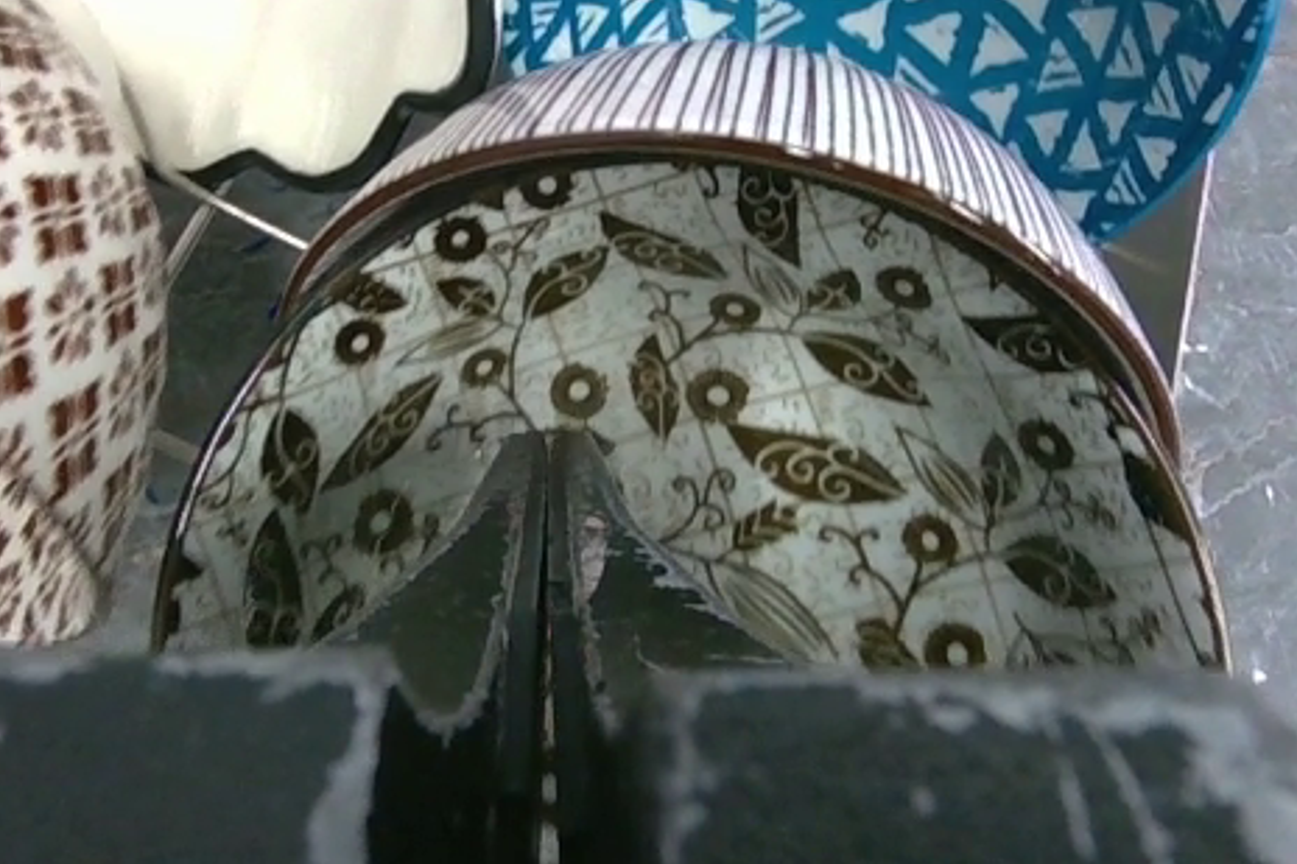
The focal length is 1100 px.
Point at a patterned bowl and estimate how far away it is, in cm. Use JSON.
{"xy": [848, 412], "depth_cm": 14.3}
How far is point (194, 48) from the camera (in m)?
0.175
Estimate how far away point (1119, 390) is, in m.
0.112
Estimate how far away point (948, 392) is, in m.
0.132
